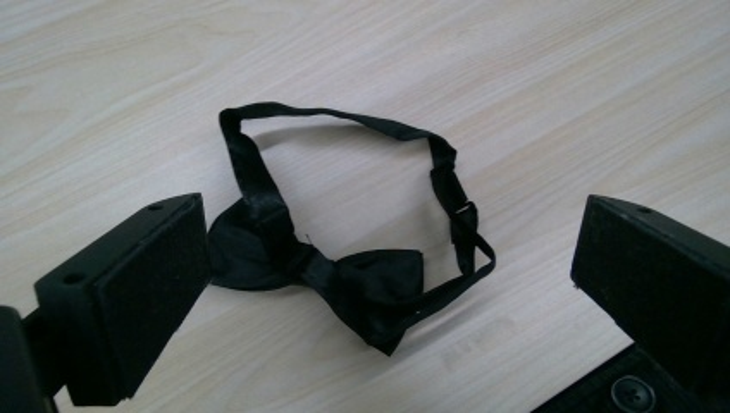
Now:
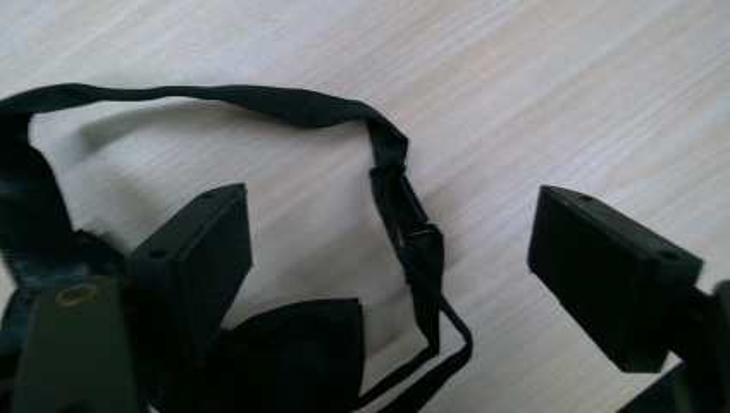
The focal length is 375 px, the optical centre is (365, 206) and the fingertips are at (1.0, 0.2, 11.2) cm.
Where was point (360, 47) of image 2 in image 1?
[427, 100]
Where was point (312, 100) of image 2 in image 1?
[397, 127]
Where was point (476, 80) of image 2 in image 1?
[499, 122]
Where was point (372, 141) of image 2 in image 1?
[432, 153]
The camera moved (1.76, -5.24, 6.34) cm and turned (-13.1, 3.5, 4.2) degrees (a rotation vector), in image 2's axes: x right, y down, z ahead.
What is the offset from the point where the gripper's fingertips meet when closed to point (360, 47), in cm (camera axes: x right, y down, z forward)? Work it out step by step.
Same point in image 1: (427, 100)
Lens distortion: small
Without the rotation = (427, 100) rotated by (13.1, -3.5, -4.2) degrees = (397, -3)
Shift in y = -3 - 47 = -50 px
Pixels from centre = -3 - 206 = -209 px
Depth = (focal length * move down - pixels from centre * move ahead) / shift = (375 * (-5.24) - (-209) * 6.34) / (-50) = (-1965 - (-1325.06)) / (-50) = -639.94 / (-50) = 12.8 cm
Right of the camera = (x - centre x) * depth / focal length = (360 - 365) * 12.8 / 375 = -0.2 cm
Down from the camera = (y - centre y) * depth / focal length = (47 - 206) * 12.8 / 375 = -5.4 cm
From the fingertips = (right, down, depth) - fingertips = (-0.2, -5.4, 12.8) - (1.0, 0.2, 11.2) = (-1.2, -5.6, 1.6) cm
If I closed now, would that point be between the fingertips? no
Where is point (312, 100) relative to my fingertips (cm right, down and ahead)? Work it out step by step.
Same point in image 1: (397, 127)
Lens distortion: small
Without the rotation = (397, 127) rotated by (13.1, -3.5, -4.2) degrees = (366, 30)
Shift in y = 30 - 100 = -70 px
Pixels from centre = 30 - 206 = -176 px
Depth = (focal length * move down - pixels from centre * move ahead) / shift = (375 * (-5.24) - (-176) * 6.34) / (-70) = (-1965 - (-1115.84)) / (-70) = -849.16 / (-70) = 12.1 cm
Right of the camera = (x - centre x) * depth / focal length = (312 - 365) * 12.1 / 375 = -1.7 cm
Down from the camera = (y - centre y) * depth / focal length = (100 - 206) * 12.1 / 375 = -3.4 cm
From the fingertips = (right, down, depth) - fingertips = (-1.7, -3.4, 12.1) - (1.0, 0.2, 11.2) = (-2.7, -3.6, 0.9) cm
If I closed now, would that point be between the fingertips? no
